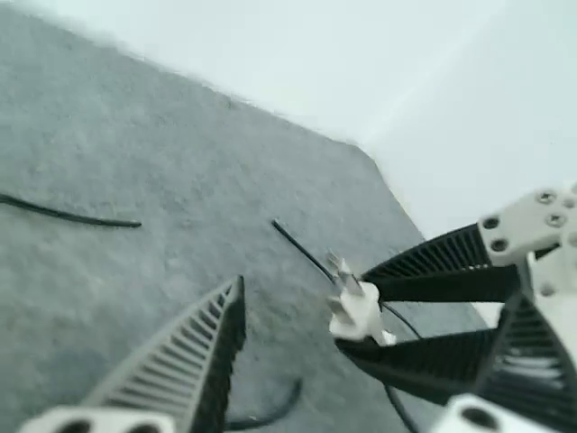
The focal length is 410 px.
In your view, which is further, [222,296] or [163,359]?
[222,296]

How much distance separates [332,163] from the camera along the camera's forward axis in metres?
0.50

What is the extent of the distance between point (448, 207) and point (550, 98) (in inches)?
7.90

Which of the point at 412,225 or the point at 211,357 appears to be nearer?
the point at 211,357

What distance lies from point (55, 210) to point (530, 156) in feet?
1.91

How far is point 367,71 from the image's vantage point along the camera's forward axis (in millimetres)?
642

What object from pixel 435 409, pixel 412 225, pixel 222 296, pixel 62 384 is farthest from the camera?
pixel 412 225

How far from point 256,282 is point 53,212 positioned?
136mm

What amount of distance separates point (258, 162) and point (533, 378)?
33.2 centimetres

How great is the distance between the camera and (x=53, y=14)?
1.115 feet

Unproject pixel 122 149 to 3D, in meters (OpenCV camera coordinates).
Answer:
(-0.118, -0.050, 0.293)

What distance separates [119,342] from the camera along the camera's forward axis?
0.21m

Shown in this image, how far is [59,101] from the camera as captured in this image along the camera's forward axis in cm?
28.3

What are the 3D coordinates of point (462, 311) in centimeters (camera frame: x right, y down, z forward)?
(20.5, 10.9, 47.4)

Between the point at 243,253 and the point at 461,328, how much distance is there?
0.912ft

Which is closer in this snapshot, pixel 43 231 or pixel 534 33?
pixel 43 231

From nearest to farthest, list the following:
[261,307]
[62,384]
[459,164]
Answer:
1. [62,384]
2. [261,307]
3. [459,164]

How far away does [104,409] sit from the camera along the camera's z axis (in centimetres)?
7.4

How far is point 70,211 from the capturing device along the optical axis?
23.6 centimetres

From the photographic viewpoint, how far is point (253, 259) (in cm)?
30.6

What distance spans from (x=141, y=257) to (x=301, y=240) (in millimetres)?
153

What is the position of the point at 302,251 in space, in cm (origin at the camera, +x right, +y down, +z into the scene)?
(1.4, 2.8, 35.0)

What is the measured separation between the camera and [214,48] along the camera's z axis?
1.622ft
